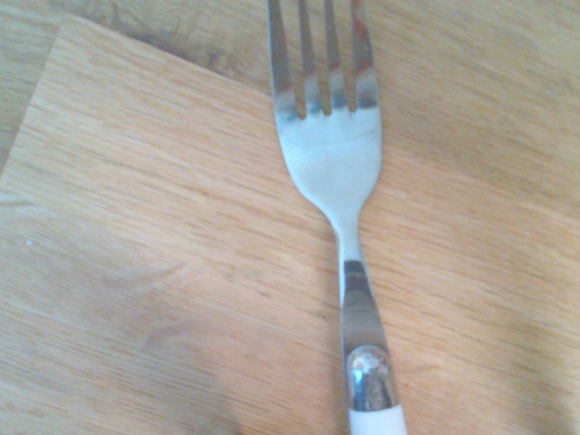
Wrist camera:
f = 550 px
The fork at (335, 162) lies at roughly 140 millimeters from the camera.
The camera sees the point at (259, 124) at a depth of 142 millimeters.
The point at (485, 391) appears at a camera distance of 142 millimeters.
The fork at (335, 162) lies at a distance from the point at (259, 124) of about 22 millimeters.
